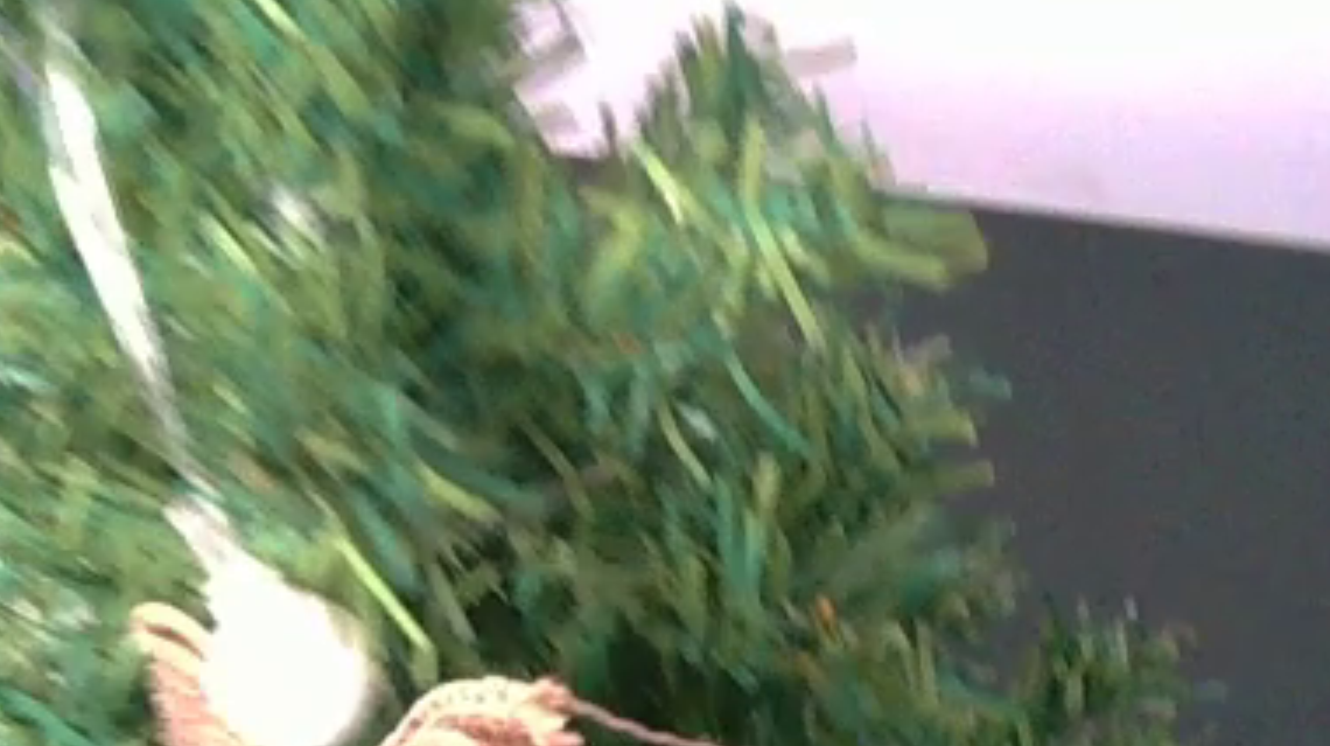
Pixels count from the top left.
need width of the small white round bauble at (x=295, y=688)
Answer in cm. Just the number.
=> 1.7
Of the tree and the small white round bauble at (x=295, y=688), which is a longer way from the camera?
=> tree
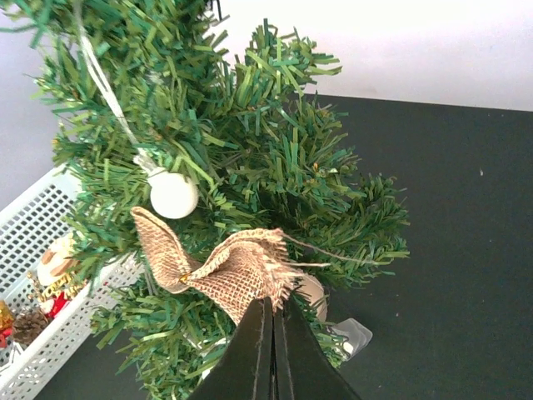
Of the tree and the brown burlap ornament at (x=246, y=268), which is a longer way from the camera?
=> tree
